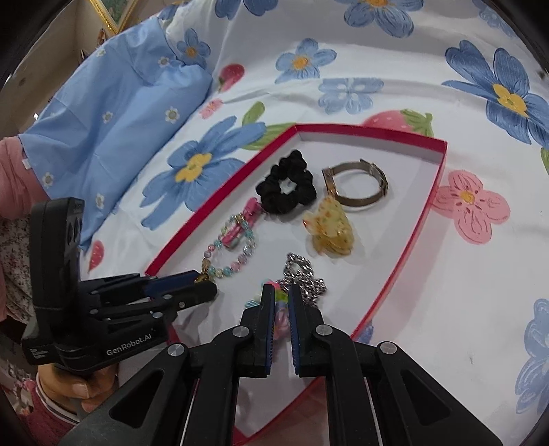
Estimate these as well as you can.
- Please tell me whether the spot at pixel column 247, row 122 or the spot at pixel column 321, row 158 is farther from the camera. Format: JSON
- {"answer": "spot at pixel column 247, row 122"}
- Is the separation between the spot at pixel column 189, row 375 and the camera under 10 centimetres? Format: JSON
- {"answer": true}
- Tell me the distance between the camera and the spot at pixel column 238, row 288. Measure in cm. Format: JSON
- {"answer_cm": 17.8}
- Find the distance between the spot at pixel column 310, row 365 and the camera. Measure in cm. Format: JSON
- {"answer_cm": 6.5}
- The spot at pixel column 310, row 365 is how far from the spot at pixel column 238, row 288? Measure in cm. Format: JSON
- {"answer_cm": 12.3}
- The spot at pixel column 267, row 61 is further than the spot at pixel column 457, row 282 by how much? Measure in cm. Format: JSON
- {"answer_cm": 28.2}
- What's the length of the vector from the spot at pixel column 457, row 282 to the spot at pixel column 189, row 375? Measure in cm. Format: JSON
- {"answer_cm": 16.0}
